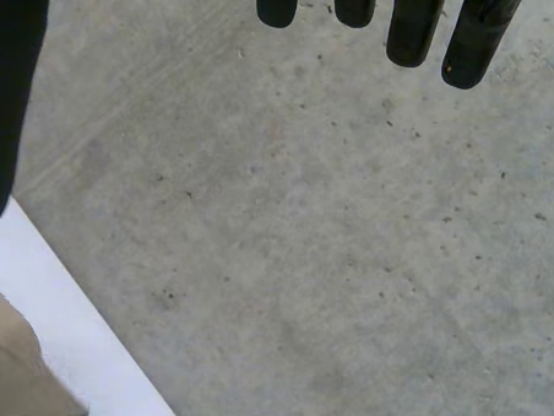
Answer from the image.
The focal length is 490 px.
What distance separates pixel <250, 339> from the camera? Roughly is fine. 54 centimetres
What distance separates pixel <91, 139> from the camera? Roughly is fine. 56 centimetres
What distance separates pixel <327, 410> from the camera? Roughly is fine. 53 centimetres
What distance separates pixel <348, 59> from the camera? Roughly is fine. 54 centimetres
